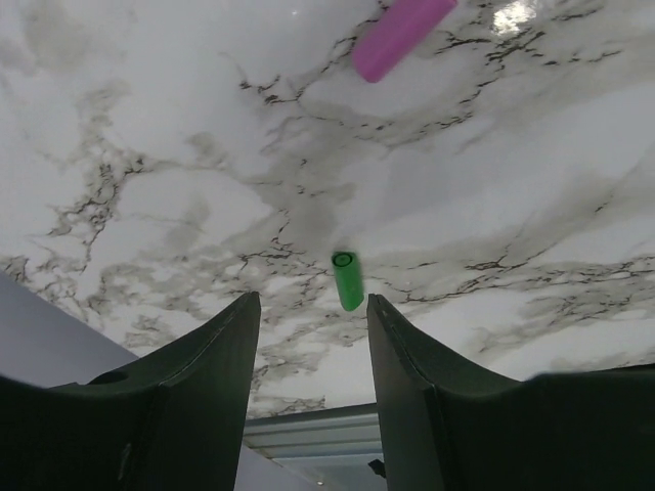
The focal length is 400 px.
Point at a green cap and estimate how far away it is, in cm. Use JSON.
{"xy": [349, 278], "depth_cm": 18.8}
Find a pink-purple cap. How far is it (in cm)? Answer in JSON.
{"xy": [407, 20], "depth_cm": 11.0}
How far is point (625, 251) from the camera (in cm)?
15.4
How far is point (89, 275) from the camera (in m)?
0.248
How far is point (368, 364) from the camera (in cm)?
25.6
